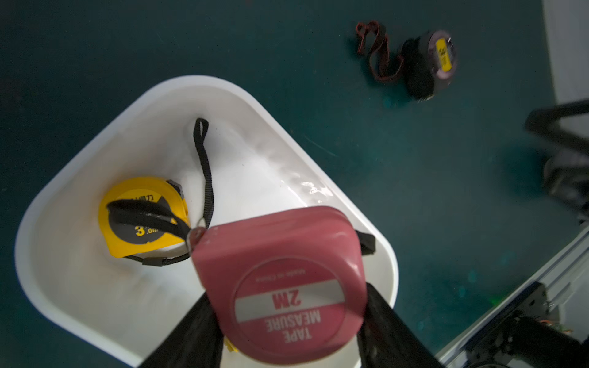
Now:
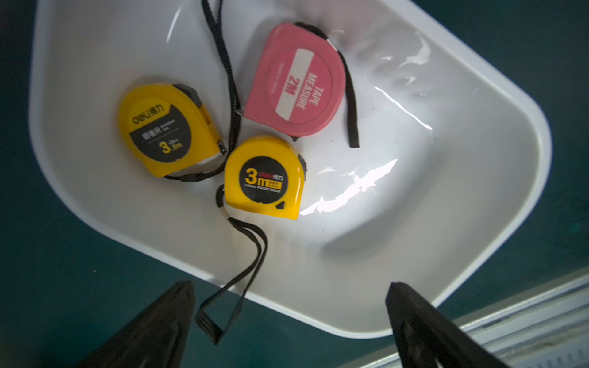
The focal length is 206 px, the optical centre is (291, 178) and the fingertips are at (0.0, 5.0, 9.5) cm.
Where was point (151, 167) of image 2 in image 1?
[113, 245]
